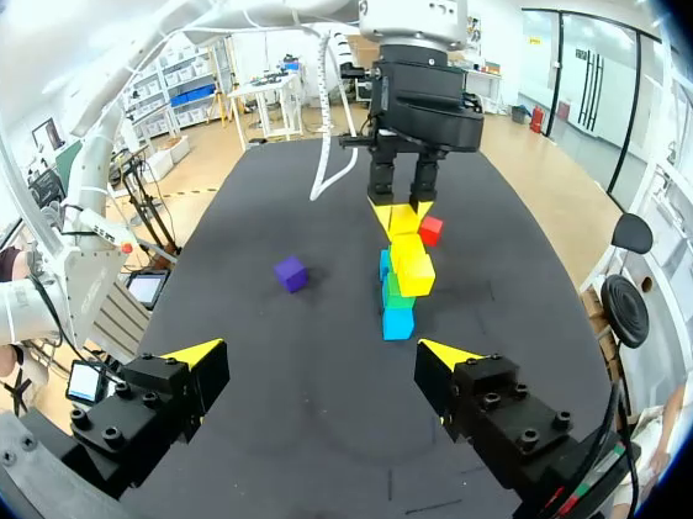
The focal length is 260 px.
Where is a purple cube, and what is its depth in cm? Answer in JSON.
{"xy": [291, 271], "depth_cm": 33.0}
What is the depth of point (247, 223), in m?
0.455
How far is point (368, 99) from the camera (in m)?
3.219
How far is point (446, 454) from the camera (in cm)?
18.2
